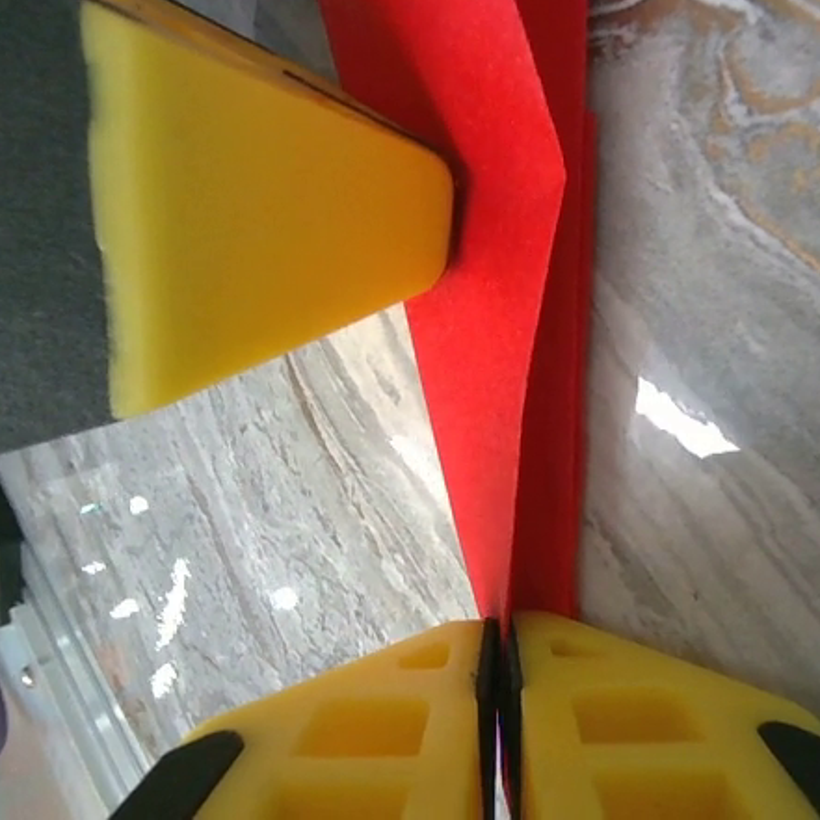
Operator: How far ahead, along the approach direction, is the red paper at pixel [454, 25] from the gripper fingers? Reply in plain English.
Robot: Measured along the approach axis, the fingertips are short of the red paper at pixel [454, 25] by 16 millimetres.
